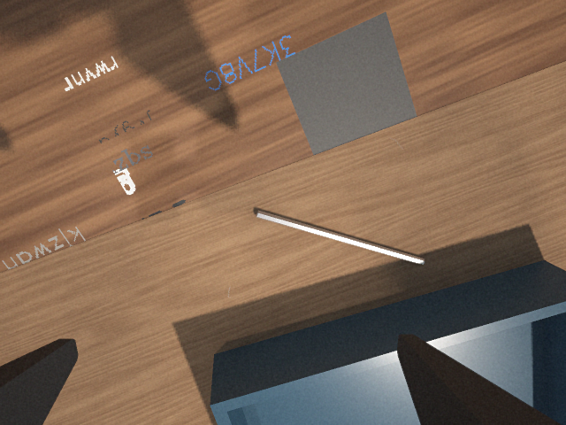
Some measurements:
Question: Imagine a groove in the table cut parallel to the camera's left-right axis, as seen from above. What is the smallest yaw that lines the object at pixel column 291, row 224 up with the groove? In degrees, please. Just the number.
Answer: 19

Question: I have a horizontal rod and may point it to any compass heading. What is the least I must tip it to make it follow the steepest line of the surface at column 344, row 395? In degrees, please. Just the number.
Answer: 0

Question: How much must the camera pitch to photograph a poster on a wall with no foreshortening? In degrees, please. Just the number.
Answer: 71

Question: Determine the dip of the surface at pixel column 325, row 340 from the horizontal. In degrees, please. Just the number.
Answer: 90

